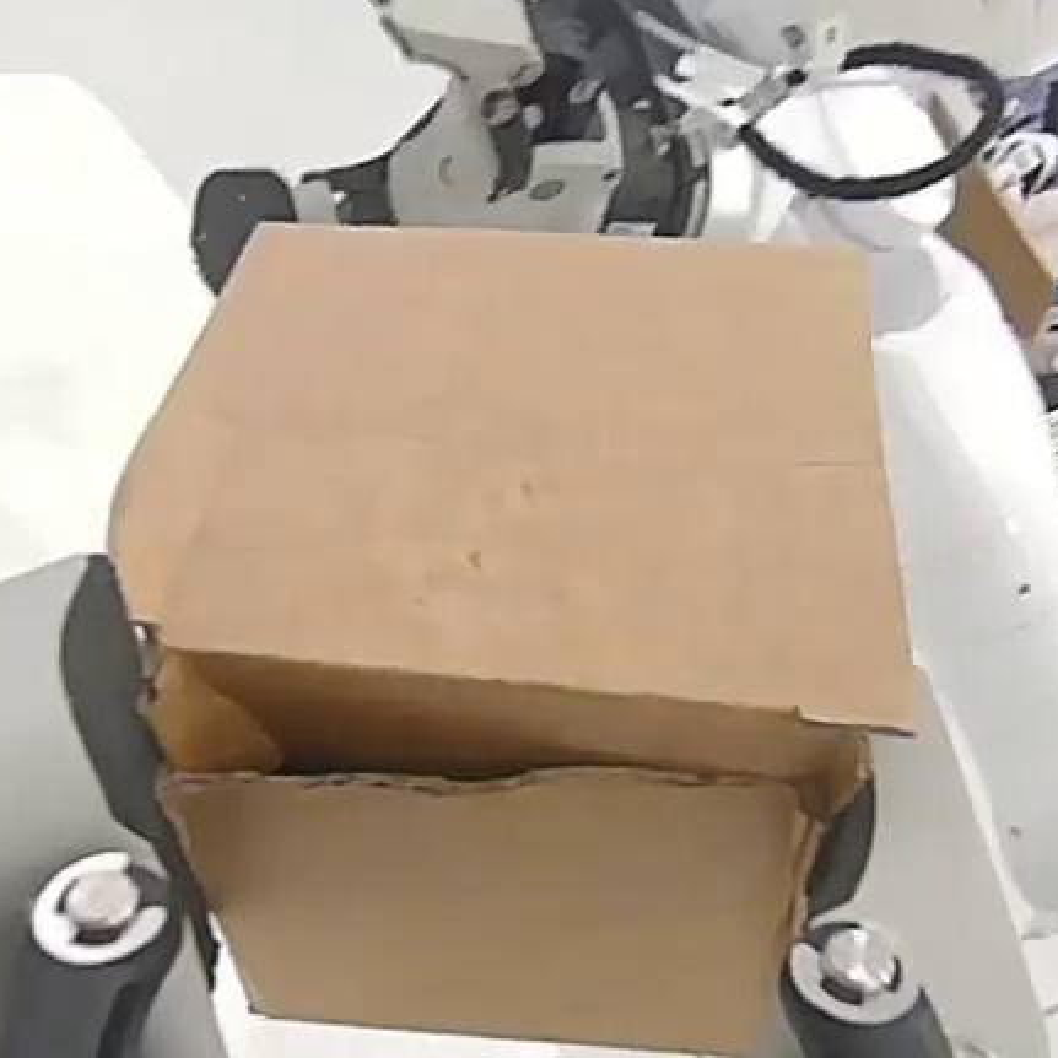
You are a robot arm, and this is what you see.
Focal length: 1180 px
How wide does the hand have to open to take the cardboard at pixel x=514, y=580?
A. 4.7 cm B. 7.1 cm C. 10.5 cm D. 15.7 cm
B
The cardboard at pixel x=514, y=580 — real length?
A. 33.2 cm B. 18.2 cm C. 10.0 cm
C
